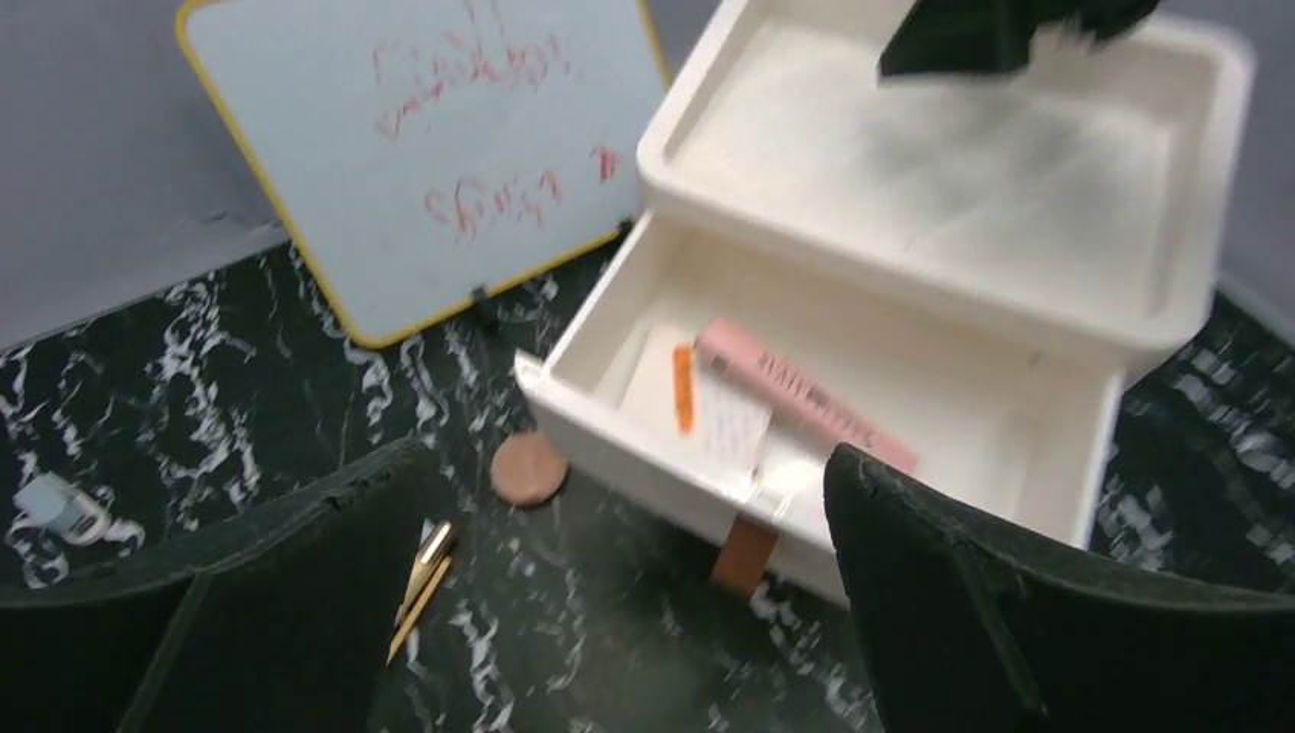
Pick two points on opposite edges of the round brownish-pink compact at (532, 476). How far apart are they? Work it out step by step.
Real span ≈ 5.8 cm
Endpoints: (501, 445), (552, 496)
Apparent span = √((552 - 501)² + (496 - 445)²) = 72 px
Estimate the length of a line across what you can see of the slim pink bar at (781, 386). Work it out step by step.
Real span ≈ 12.8 cm
Endpoints: (703, 333), (909, 474)
Apparent span = √((909 - 703)² + (474 - 333)²) = 250 px
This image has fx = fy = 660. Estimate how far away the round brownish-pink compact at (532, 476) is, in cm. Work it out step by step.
Depth = focal length · real span / apparent span = 660 · 5.8 / 72 = 53.2 cm
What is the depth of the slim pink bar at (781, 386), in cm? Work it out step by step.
Depth = focal length · real span / apparent span = 660 · 12.8 / 250 = 33.8 cm
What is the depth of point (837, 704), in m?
0.43
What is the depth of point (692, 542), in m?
0.49
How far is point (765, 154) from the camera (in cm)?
35.5
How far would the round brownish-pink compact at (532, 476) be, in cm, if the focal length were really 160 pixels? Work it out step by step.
Depth = focal length · real span / apparent span = 160 · 5.8 / 72 = 12.9 cm
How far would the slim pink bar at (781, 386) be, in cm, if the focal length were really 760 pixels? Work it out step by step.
Depth = focal length · real span / apparent span = 760 · 12.8 / 250 = 38.9 cm
